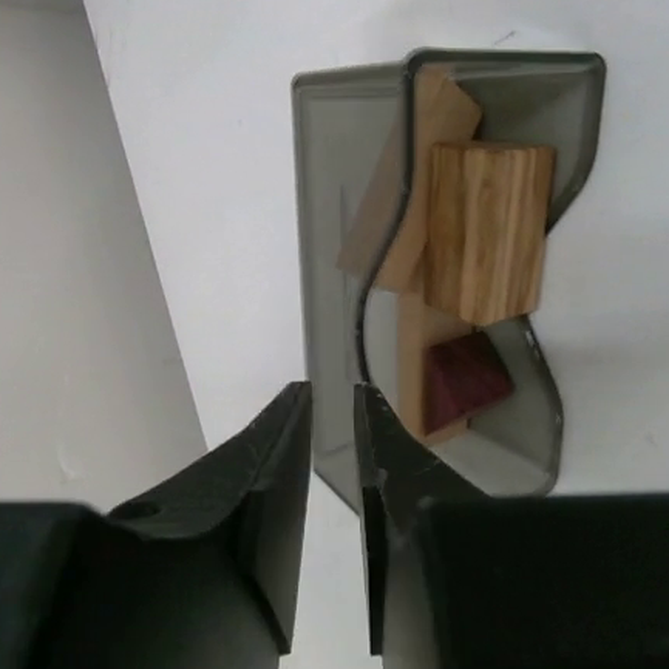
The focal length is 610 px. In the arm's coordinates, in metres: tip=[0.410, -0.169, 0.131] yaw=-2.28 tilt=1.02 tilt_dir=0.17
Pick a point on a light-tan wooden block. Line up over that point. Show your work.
Light-tan wooden block: at (425, 326)
Going straight down, the gripper lands at: (578, 312)
Gap right in the image ≈ -0.048 m
Gap up in the image ≈ -0.013 m
Image right, in the arm's axes = (cos(yaw), sin(yaw)) = (cos(-2.28), sin(-2.28)) = (-0.651, -0.759)
Image up, in the arm's axes = (-sin(yaw), cos(yaw)) = (0.759, -0.651)
Move = gap right × image right + gap up × image up = -0.048 × (-0.651, -0.759) + (-0.013) × (0.759, -0.651) = (0.021, 0.045) m
New position = tip + move = (0.410, -0.169) + (0.021, 0.045) = (0.431, -0.124) m
Length of the move = √(0.021² + 0.045²) = 0.050 m
Lined up to begin with (within 0.02 m)? 0.050 ≥ 0.02, so no
